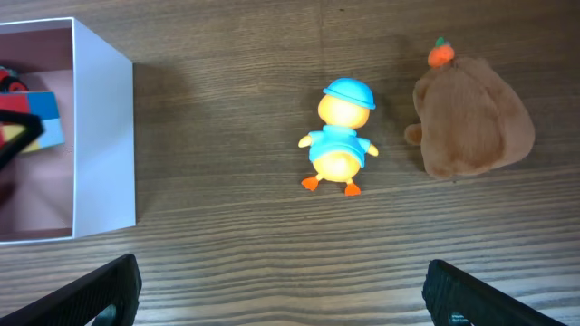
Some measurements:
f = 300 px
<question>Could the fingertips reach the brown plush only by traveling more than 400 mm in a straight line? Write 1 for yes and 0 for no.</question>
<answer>0</answer>
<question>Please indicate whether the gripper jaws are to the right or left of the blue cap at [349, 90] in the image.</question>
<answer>left</answer>
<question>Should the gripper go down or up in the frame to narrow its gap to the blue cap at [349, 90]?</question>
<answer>up</answer>
